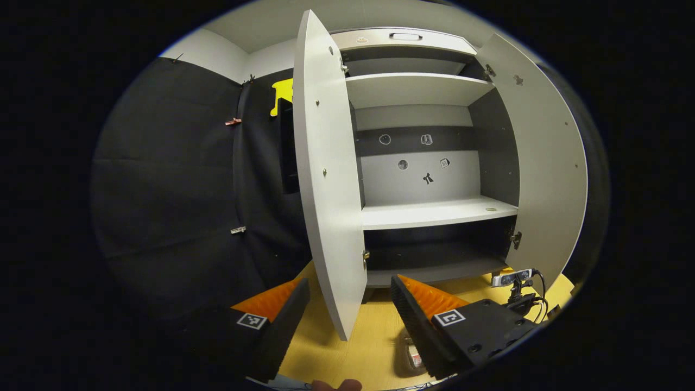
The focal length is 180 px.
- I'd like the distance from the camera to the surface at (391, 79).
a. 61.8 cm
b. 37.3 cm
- b. 37.3 cm
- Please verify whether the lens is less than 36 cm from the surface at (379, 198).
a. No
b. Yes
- a. No
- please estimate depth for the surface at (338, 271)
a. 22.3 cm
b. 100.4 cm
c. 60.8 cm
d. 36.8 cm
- a. 22.3 cm
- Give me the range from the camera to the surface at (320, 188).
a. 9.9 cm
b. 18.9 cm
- b. 18.9 cm
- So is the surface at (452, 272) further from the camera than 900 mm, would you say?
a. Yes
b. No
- b. No
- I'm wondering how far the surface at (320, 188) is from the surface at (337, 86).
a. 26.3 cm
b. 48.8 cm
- a. 26.3 cm
